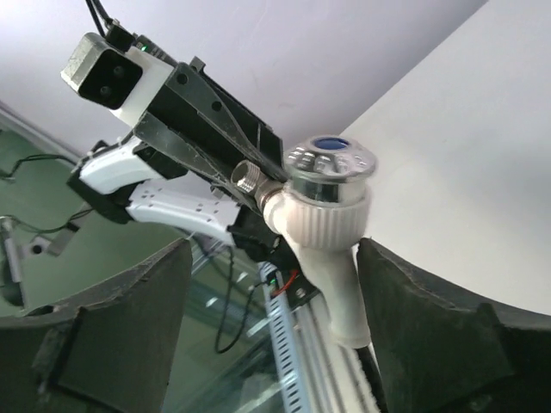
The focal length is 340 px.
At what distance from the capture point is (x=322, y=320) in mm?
511

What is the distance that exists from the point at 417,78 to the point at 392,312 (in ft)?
2.289

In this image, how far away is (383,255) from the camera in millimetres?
118

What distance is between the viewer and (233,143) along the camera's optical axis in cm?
24.3

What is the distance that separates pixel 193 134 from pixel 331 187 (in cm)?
16.1

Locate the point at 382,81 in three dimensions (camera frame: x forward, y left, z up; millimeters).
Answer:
(786, -245, 294)

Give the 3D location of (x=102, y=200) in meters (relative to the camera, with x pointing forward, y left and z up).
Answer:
(0.555, 0.293, 0.010)

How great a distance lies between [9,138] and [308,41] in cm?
66.5

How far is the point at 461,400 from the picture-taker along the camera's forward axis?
0.237 ft

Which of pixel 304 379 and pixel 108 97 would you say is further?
pixel 304 379

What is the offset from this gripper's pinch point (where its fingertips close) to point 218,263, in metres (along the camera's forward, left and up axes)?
(0.783, 0.164, -0.142)

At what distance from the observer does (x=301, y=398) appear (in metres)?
0.459

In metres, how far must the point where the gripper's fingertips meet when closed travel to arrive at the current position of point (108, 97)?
0.187

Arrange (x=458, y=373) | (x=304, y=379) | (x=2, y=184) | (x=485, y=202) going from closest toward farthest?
(x=458, y=373) < (x=485, y=202) < (x=304, y=379) < (x=2, y=184)

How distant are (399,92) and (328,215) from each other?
2.189 feet

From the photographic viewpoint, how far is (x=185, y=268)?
0.452 feet

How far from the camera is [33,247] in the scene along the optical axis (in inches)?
30.76

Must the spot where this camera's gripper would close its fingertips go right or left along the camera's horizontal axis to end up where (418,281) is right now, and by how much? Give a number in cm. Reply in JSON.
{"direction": "right", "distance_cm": 4.2}

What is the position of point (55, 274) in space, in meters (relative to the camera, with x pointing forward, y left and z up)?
(0.954, 0.638, -0.194)

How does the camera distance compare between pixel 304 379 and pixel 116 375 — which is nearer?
pixel 116 375

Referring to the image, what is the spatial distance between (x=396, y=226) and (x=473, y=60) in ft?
1.143

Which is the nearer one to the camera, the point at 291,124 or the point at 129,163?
the point at 129,163

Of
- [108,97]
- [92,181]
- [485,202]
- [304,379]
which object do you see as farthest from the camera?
[92,181]

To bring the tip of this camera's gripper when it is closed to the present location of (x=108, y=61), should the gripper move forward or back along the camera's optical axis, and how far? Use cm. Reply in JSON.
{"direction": "forward", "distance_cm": 8.3}

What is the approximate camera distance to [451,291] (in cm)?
8.8

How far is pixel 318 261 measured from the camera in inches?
5.55

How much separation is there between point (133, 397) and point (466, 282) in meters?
0.405
